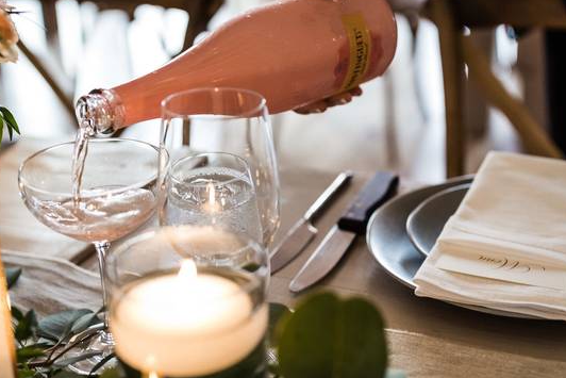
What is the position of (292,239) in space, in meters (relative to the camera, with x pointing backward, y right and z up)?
(-0.91, 0.01, -0.05)

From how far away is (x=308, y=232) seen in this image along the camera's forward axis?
36.3 inches

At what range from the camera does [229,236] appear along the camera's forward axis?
0.55 m

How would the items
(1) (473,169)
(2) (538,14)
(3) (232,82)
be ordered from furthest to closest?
(1) (473,169)
(2) (538,14)
(3) (232,82)

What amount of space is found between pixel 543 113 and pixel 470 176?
2124 mm

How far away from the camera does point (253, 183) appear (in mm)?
733

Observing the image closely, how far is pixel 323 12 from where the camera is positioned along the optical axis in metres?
0.91

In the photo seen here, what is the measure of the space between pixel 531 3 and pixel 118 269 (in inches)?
39.1

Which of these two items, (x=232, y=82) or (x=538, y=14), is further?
(x=538, y=14)

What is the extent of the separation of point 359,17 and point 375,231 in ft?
0.73

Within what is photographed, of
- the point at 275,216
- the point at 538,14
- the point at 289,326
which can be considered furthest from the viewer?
the point at 538,14

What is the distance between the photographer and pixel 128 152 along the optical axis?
84 cm

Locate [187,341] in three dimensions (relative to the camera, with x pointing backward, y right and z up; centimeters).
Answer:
(-49, -5, -8)

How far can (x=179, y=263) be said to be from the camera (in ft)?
1.82

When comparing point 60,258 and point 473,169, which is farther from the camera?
point 473,169

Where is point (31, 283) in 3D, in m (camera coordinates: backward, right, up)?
(-0.85, -0.24, -0.09)

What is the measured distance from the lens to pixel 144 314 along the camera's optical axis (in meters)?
0.51

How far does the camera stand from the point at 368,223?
2.99 ft

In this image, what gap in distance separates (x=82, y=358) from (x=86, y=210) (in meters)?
0.13

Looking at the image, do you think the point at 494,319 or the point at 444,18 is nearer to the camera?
the point at 494,319

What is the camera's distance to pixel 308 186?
1.07m

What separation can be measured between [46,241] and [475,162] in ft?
7.30

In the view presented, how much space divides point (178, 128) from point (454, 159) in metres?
0.77
